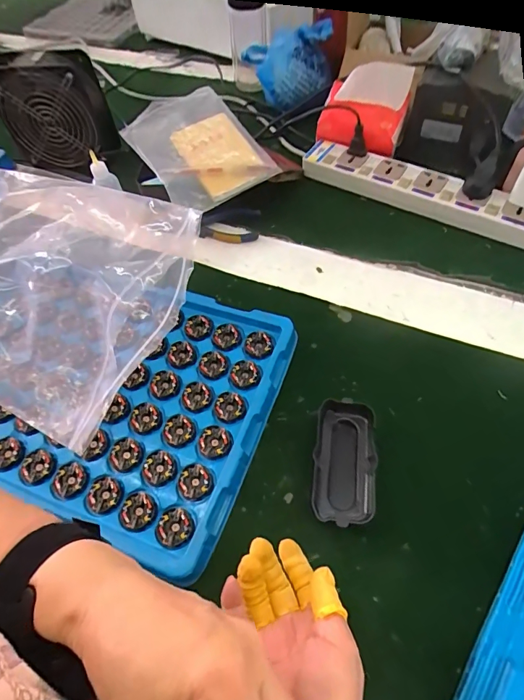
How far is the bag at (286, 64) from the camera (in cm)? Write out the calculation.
Endpoints: (242, 62), (331, 20)
Actual span ~ 17.3 cm
Apparent span = sqrt((331 - 242)**2 + (62 - 20)**2) = 98 px
Focal length ~ 410 px
Distance from the camera = focal length * actual span / apparent span = 410 * 17.3 / 98 = 72.4 cm
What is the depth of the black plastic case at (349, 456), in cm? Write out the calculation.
Endpoints: (348, 402), (342, 527)
Actual span ~ 11.5 cm
Apparent span = sqrt((348 - 342)**2 + (527 - 402)**2) = 125 px
Distance from the camera = focal length * actual span / apparent span = 410 * 11.5 / 125 = 37.7 cm
